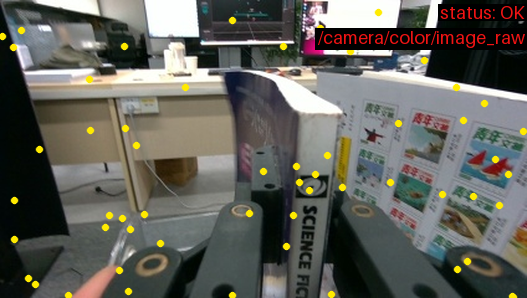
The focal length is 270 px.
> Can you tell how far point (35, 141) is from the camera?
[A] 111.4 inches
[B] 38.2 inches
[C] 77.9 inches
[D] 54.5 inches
B
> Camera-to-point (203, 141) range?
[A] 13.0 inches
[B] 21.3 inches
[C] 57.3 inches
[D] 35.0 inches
C
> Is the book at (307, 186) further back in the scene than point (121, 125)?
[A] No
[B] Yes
A
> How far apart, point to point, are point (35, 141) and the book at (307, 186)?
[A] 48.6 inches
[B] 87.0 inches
A
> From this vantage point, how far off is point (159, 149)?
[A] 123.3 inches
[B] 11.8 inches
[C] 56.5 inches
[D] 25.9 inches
C
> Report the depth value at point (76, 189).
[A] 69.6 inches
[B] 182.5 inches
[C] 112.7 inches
A
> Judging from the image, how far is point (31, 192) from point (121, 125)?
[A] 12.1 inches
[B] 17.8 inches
B
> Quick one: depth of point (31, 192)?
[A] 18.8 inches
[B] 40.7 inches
B
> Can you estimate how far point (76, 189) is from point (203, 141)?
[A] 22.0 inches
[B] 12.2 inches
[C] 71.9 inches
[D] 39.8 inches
D
